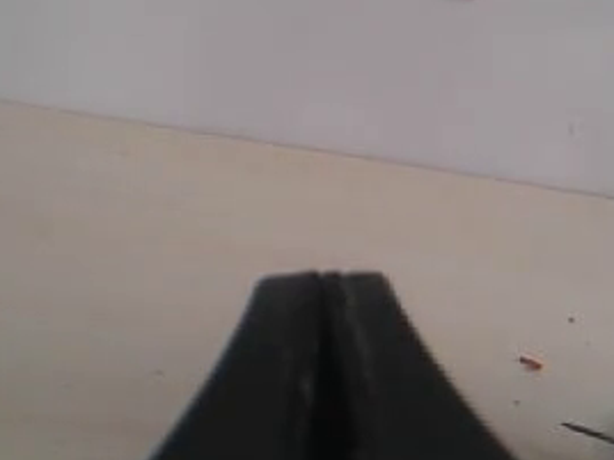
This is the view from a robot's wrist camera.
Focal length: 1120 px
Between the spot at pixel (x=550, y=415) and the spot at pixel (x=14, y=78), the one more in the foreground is the spot at pixel (x=550, y=415).
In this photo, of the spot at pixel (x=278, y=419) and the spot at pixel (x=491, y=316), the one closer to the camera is the spot at pixel (x=278, y=419).
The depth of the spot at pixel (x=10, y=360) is 48.6 centimeters.
